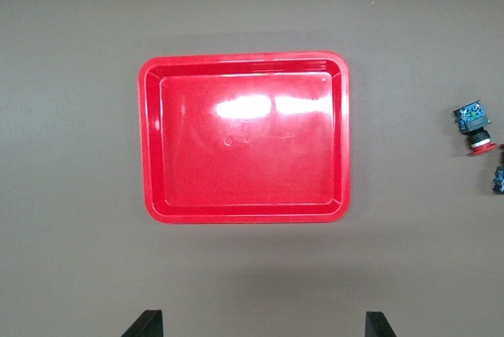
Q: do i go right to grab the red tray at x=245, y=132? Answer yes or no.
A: no
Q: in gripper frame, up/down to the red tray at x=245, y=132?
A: 0.120 m up
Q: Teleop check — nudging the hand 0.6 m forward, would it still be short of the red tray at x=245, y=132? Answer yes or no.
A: no
